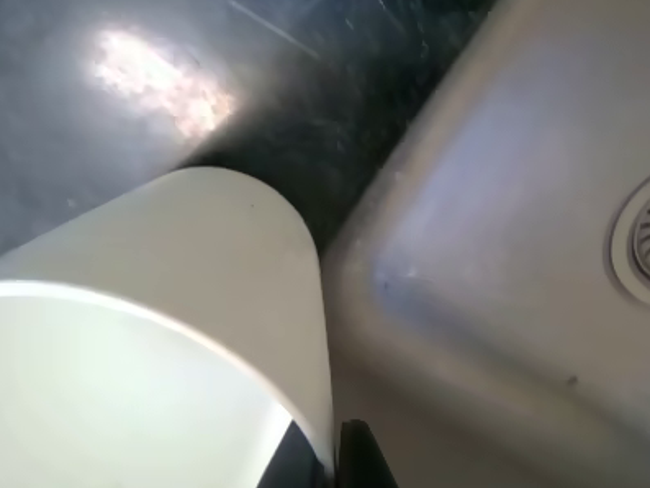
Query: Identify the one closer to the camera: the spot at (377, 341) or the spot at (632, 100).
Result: The spot at (632, 100)
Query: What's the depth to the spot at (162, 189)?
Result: Approximately 122 mm
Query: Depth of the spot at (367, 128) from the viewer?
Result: Approximately 139 mm
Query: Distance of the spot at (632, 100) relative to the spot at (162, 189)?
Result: Approximately 112 mm
